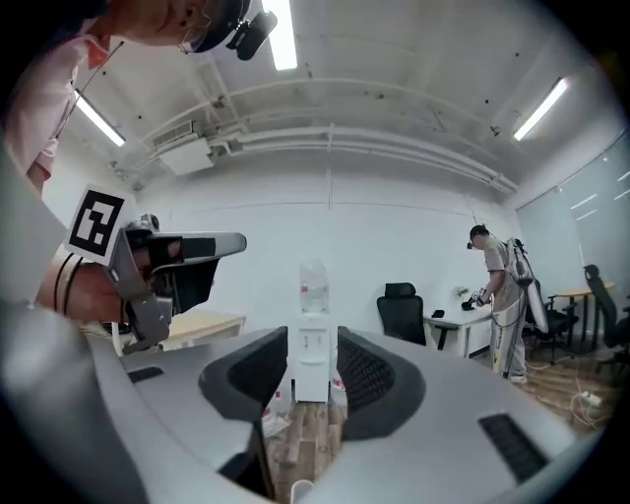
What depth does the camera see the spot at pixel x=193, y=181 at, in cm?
The spot at pixel x=193, y=181 sits about 200.1 cm away.
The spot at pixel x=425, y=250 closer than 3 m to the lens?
Yes.
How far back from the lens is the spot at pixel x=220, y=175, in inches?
It's roughly 78.3 in from the lens.
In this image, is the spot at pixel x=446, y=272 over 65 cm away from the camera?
Yes.
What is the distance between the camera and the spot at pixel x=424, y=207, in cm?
That's 174.8 cm.
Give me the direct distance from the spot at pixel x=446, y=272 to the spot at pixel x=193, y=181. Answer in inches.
Somewhere around 161.0 in.
